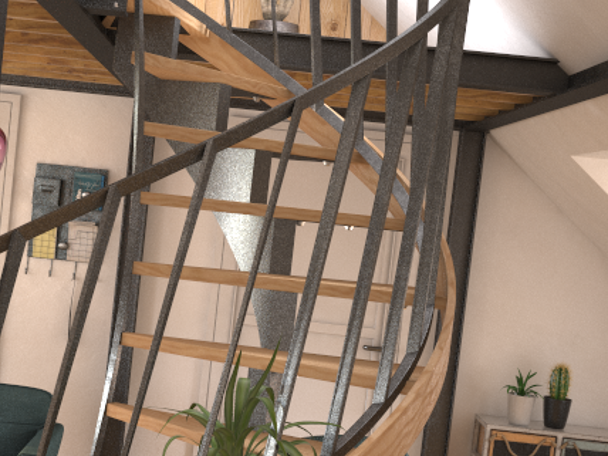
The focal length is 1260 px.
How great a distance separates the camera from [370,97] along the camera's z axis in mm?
6664

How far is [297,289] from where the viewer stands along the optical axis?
13.1 ft

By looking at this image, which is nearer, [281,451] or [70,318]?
[281,451]

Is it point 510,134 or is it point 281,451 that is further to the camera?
point 510,134

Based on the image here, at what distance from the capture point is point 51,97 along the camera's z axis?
7.48m

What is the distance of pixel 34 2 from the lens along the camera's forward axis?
4125mm

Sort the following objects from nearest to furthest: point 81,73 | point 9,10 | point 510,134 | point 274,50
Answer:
point 9,10
point 274,50
point 81,73
point 510,134

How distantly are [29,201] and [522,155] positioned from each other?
9.48 ft

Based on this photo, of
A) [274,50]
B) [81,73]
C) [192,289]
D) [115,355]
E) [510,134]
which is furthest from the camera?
[192,289]

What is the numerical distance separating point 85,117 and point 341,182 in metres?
4.49

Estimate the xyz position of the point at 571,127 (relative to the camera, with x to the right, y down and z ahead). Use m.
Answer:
(1.20, -0.45, 5.89)

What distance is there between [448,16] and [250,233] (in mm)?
1110

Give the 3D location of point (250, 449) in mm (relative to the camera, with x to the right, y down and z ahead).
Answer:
(-149, 619, 3498)

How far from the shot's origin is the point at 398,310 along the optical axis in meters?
3.52

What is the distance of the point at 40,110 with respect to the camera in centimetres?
748

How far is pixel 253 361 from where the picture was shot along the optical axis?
150 inches

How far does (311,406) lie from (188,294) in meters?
1.00

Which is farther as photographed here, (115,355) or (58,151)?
(58,151)

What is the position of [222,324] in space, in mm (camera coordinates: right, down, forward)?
(-490, 579, 7524)

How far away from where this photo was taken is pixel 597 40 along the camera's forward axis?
465cm

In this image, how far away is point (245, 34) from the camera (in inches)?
205

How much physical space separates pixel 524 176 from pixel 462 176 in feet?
1.27

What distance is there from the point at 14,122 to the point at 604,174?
3388 millimetres
